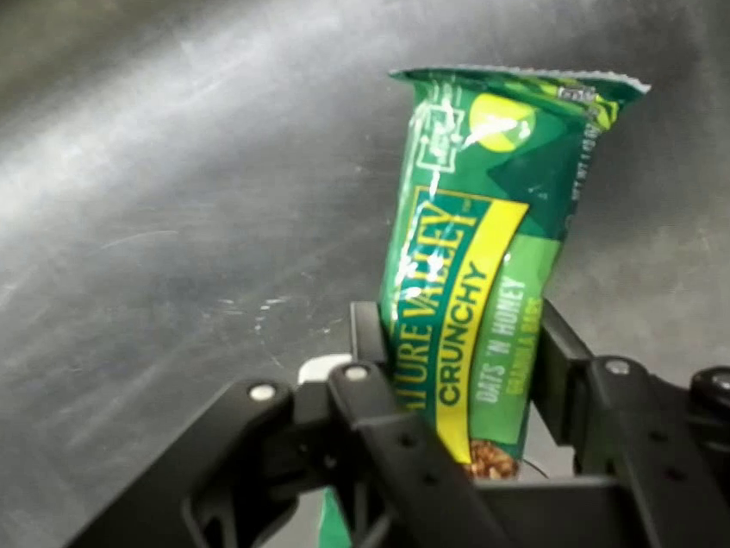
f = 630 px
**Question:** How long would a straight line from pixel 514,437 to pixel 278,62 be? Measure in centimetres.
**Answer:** Around 14 cm.

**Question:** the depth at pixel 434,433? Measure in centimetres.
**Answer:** Around 10 cm.

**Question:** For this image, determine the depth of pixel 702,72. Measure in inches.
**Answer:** Around 9 in.

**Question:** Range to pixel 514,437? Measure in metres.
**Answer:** Around 0.15 m.

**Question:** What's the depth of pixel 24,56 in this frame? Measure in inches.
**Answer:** Around 8 in.

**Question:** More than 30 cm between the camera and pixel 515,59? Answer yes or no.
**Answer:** No.

